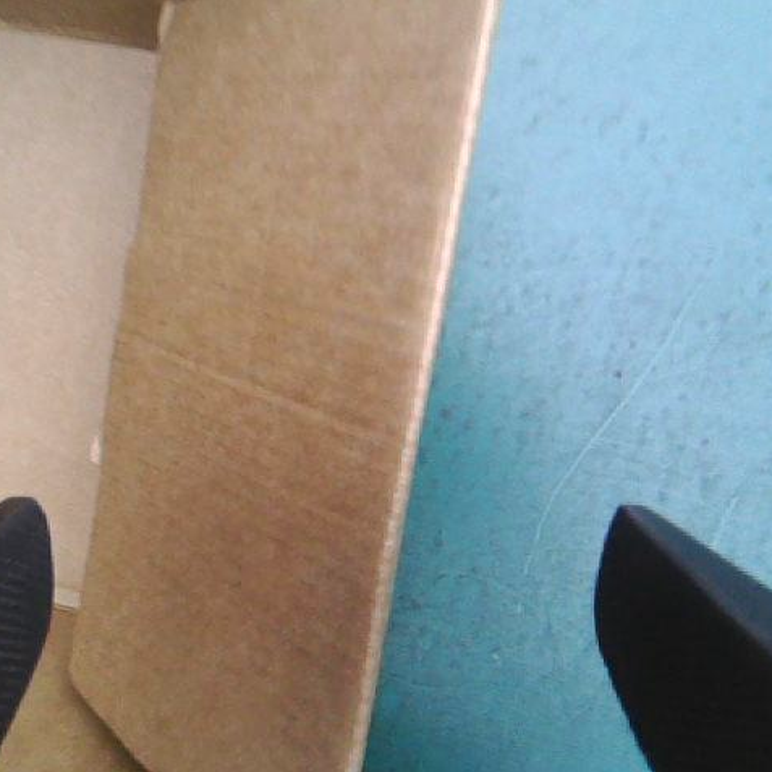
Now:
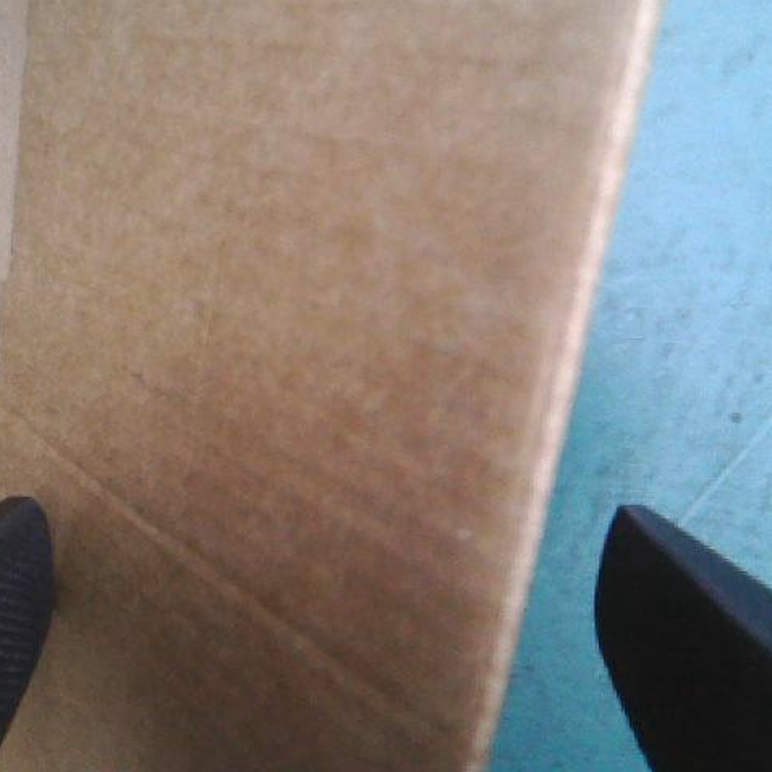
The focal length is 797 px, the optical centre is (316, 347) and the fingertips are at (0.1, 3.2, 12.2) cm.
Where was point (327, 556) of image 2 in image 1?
[332, 357]
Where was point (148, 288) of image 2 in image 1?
[230, 229]
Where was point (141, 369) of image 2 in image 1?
[224, 280]
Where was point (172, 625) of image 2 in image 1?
[240, 434]
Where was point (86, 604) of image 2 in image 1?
[181, 442]
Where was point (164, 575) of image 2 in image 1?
[235, 404]
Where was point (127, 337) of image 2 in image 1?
[215, 262]
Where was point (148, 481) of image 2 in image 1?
[226, 349]
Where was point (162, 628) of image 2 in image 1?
[233, 439]
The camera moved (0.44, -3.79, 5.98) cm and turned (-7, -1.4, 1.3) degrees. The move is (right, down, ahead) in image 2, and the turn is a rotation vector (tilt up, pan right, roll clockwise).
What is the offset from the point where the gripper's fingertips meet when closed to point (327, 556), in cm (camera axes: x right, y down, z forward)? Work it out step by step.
Match in image 1: (332, 357)
Lens distortion: small
Corrected for the turn = (332, 357) rotated by (7, 1.4, -1.3) degrees = (351, 259)
Parallax in y = 259 - 556 = -297 px
Pixels from centre = 259 - 347 = -88 px
Depth = (focal length * move down - pixels from centre * move ahead) / parallax = (797 * (-3.79) - (-88) * 5.98) / (-297) = (-3020.63 - (-526.24)) / (-297) = -2494.39 / (-297) = 8.4 cm
Right of the camera = (x - centre x) * depth / focal length = (327 - 316) * 8.4 / 797 = 0.1 cm
Down from the camera = (y - centre y) * depth / focal length = (556 - 347) * 8.4 / 797 = 2.2 cm
Offset = (right, down, depth) - fingertips = (0.1, 2.2, 8.4) - (0.1, 3.2, 12.2) = (0.0, -1.0, -3.8) cm
Between the fingers? no
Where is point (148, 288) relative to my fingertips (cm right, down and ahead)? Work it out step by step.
Match in image 1: (230, 229)
Lens distortion: small
Corrected for the turn = (230, 229) rotated by (7, 1.4, -1.3) degrees = (244, 129)
Parallax in y = 129 - 288 = -159 px
Pixels from centre = 129 - 347 = -218 px
Depth = (focal length * move down - pixels from centre * move ahead) / parallax = (797 * (-3.79) - (-218) * 5.98) / (-159) = (-3020.63 - (-1303.64)) / (-159) = -1716.99 / (-159) = 10.8 cm
Right of the camera = (x - centre x) * depth / focal length = (148 - 316) * 10.8 / 797 = -2.3 cm
Down from the camera = (y - centre y) * depth / focal length = (288 - 347) * 10.8 / 797 = -0.8 cm
Offset = (right, down, depth) - fingertips = (-2.3, -0.8, 10.8) - (0.1, 3.2, 12.2) = (-2.4, -4.0, -1.4) cm
Between the fingers? no
